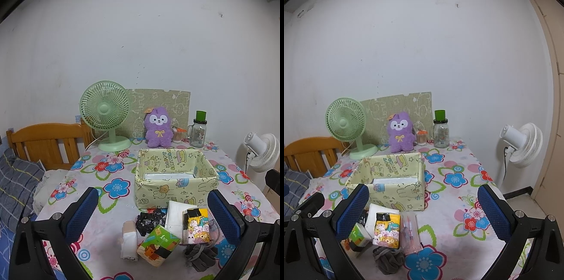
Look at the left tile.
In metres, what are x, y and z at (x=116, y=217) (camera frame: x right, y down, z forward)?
(-0.062, 0.186, 0.278)

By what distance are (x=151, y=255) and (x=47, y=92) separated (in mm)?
980

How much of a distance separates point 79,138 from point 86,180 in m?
0.45

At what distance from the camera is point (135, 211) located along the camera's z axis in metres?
0.29

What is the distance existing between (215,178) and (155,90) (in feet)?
1.89

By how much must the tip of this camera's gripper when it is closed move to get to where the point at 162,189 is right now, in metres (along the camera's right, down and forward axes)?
(0.035, 0.061, 0.140)

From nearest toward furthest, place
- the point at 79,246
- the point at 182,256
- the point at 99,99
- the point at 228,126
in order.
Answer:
the point at 182,256 < the point at 79,246 < the point at 99,99 < the point at 228,126

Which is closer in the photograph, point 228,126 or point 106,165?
point 106,165

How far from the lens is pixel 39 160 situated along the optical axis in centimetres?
81.7

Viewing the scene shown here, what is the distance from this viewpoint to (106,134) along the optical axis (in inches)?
30.67

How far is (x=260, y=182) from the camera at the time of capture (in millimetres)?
924

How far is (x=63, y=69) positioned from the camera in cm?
64.0

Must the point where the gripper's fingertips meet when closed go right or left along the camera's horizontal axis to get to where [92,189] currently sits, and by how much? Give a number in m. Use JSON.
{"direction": "left", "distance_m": 0.053}

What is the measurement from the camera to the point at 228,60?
1.927 ft

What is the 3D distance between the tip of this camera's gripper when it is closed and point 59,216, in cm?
9.1

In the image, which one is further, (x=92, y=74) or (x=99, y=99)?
(x=92, y=74)

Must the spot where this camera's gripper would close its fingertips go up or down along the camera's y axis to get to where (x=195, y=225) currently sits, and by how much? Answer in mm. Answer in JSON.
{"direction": "down", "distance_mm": 115}

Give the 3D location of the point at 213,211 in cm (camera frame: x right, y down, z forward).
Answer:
(5.8, 5.6, 8.3)

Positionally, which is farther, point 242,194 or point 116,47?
point 116,47

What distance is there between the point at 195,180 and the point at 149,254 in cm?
17.9

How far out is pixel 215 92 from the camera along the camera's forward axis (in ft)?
2.21

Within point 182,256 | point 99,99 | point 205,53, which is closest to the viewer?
point 182,256

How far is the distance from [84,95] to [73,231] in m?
0.52

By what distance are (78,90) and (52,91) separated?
206mm

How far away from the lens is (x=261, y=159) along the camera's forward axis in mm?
566

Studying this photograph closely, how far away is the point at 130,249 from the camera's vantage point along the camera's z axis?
187mm

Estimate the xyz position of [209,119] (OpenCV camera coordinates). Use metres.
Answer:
(0.425, -0.136, 0.734)
